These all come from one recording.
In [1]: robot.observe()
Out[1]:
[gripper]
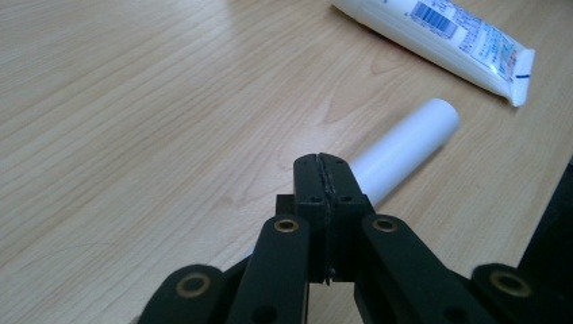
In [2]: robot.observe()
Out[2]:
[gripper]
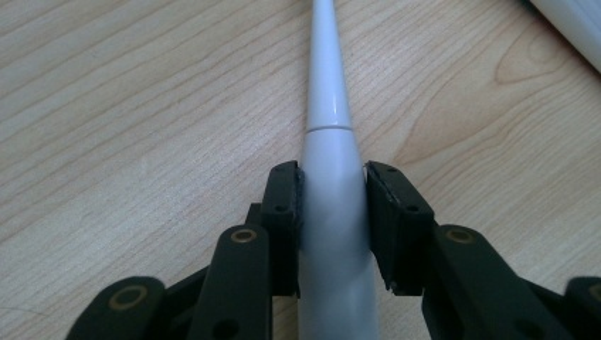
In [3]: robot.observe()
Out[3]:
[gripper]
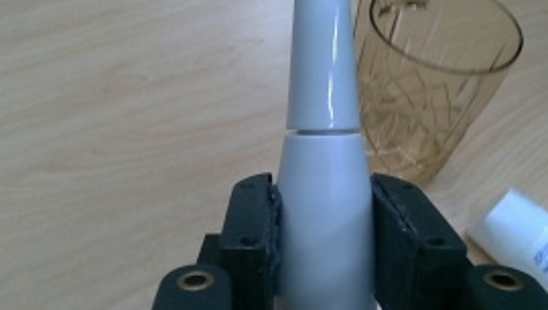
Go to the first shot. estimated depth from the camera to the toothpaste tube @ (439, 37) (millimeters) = 196
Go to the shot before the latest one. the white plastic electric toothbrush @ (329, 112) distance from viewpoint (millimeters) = 94
